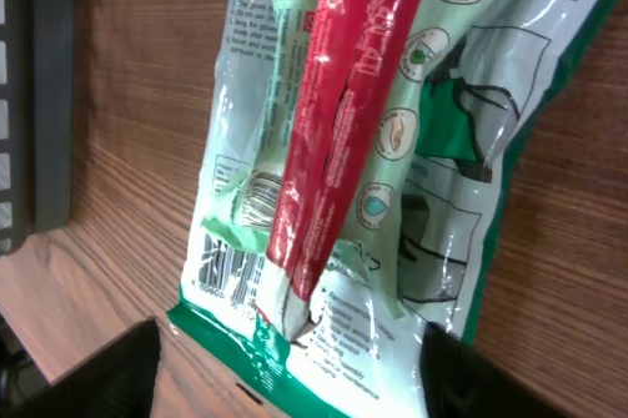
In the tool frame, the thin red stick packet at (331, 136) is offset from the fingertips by 10 millimetres right, 42 millimetres up and 25 millimetres forward.
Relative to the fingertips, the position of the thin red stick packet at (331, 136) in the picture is higher.
